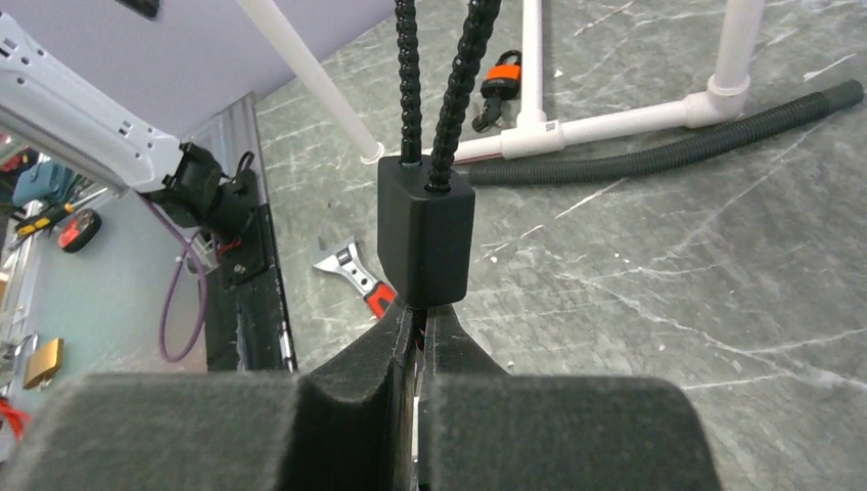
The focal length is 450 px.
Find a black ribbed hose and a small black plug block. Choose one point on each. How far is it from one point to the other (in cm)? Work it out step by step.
Black ribbed hose: pixel (732, 135), depth ≈ 41.2 cm
Small black plug block: pixel (425, 219), depth ≈ 10.5 cm
Gap in the image plane ≈ 29.2 cm
Depth gap = 41.2 - 10.5 = 30.7 cm
Straight-line distance = √(gap in the image plane² + depth gap²) = √(29.2² + 30.7²) = 42.4 cm
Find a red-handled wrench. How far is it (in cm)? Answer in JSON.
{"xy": [335, 260], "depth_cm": 54.0}
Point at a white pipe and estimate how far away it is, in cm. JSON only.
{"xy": [281, 30], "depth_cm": 39.5}
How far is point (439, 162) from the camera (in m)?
0.106
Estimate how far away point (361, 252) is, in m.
0.545
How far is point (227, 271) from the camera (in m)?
0.612
